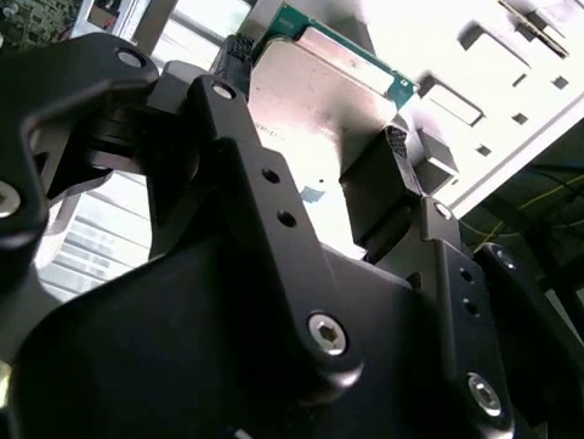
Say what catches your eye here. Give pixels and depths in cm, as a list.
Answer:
- cpu (332,73): 14.4 cm

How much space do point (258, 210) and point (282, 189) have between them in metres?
0.011

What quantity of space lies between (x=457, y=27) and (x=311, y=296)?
336mm

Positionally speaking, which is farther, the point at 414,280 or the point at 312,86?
the point at 312,86

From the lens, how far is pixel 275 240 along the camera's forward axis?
7.8 cm

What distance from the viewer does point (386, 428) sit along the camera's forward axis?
0.072 metres

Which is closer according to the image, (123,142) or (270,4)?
(123,142)

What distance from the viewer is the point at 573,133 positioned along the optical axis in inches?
53.33

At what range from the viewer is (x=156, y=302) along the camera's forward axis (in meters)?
0.068

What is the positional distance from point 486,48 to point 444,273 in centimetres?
30.4

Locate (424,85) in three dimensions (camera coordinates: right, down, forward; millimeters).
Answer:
(103, -104, 378)

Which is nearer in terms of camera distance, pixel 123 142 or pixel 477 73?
pixel 123 142

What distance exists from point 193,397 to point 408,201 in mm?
95

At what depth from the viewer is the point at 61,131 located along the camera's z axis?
3.36 inches

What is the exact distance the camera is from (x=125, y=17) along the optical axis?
17.9cm

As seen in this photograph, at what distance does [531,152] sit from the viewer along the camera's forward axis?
0.437 m

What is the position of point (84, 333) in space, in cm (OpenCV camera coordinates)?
(-2.6, 1.4, 5.9)

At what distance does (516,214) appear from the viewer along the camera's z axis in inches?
60.95
